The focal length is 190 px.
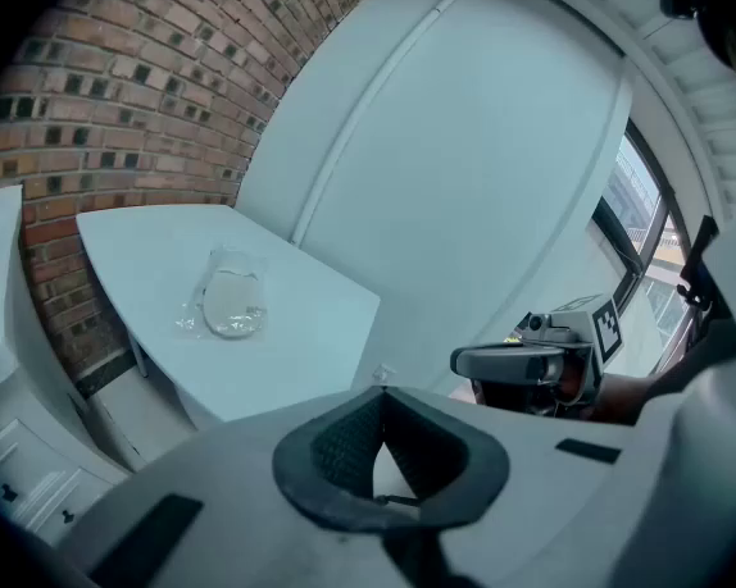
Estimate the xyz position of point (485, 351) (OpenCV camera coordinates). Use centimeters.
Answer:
(9.5, 4.7, 13.8)

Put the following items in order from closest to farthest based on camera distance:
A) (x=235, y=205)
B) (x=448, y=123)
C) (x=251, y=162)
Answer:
(x=448, y=123)
(x=251, y=162)
(x=235, y=205)

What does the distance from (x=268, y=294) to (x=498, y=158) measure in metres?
0.86

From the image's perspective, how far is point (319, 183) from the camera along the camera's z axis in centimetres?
69.2

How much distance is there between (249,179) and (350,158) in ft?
1.63

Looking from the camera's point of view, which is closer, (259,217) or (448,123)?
(448,123)

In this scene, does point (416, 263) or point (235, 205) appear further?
point (235, 205)

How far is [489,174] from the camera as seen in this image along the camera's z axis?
0.56 metres

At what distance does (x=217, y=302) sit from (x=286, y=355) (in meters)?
0.16

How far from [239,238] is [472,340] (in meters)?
0.97

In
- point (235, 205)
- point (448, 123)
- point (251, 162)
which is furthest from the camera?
point (235, 205)

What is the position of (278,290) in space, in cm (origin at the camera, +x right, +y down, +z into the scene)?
(-21.6, -1.0, 45.1)

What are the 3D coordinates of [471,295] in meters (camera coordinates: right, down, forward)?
(0.411, 0.005, 0.711)

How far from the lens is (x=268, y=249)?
1.978 feet

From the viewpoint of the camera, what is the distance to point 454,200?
0.62m

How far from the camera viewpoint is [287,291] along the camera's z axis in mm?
465

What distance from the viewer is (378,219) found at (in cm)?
70.6

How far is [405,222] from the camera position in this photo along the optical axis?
687 mm

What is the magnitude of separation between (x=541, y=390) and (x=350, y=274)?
72.4cm

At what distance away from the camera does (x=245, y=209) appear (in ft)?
2.64

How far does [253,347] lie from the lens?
0.923 ft

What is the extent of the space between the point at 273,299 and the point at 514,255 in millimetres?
816

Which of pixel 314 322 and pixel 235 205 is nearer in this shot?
pixel 314 322
